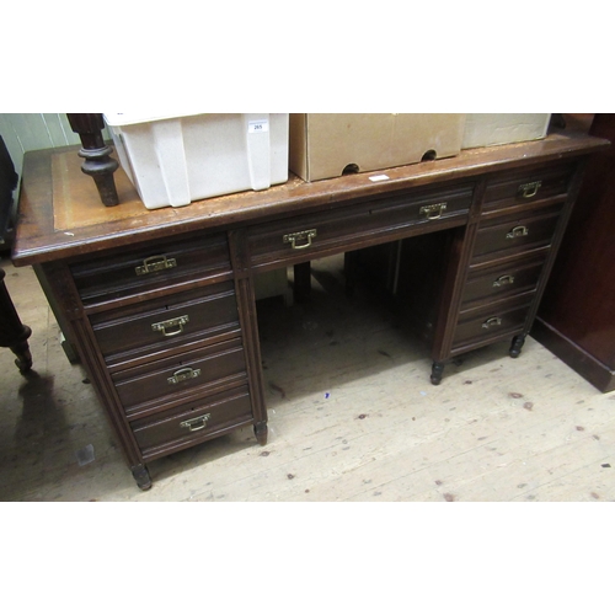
how far away is the wooden pedestal desk from the camera in this shot
Use m. Just the number.

1.57

Relative to the camera, is the desk top farther off than the surface at (52, 477)? (Y/N)

N

camera to the central desk drawer located at (357, 224) distance pls
Use m. Just the number.

1.70

which one closer to camera, the white plastic storage box located at (199, 153) or the left pedestal drawer located at (192, 422)?

white plastic storage box

From where the camera is, is the surface at (257, 122) the more distant one compared to the surface at (196, 458)? (Y/N)

N

depth from camera for the surface at (432, 488)
Use m. Just the number.

1.89

